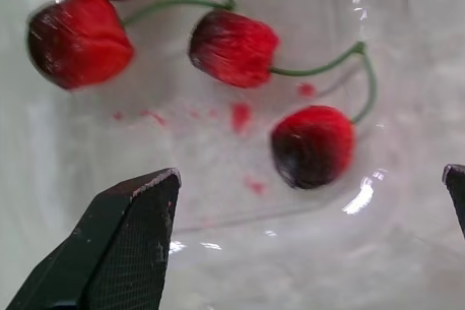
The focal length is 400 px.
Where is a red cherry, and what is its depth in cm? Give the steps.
Pixel: (80, 47)
Edge pixels: (33, 63), (119, 23)
Span in pixels = √((119 - 33)² + (63 - 23)²) = 95 px
Actual span ≈ 3.3 cm
Distance from the camera = focal length · actual span / span in pixels = 400 · 3.3 / 95 = 13.9 cm
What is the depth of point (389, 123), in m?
0.153
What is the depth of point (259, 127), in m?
0.155
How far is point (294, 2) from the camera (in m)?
0.154
